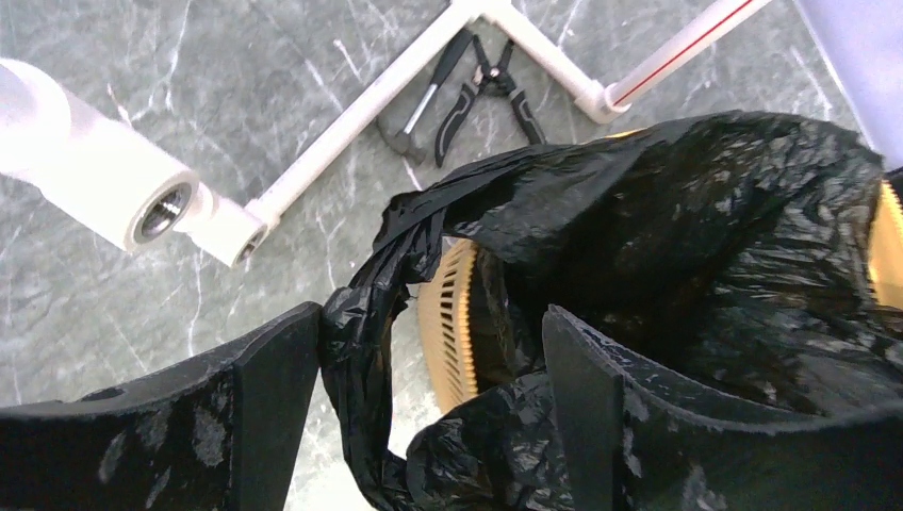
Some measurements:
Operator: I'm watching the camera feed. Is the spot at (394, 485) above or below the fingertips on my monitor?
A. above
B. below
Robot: B
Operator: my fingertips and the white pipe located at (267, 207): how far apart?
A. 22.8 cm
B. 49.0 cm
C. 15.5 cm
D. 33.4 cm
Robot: D
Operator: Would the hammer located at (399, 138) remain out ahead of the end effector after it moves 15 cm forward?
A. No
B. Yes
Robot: B
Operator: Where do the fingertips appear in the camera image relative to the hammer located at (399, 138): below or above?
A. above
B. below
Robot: B
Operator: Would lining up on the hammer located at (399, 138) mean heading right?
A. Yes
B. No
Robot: B
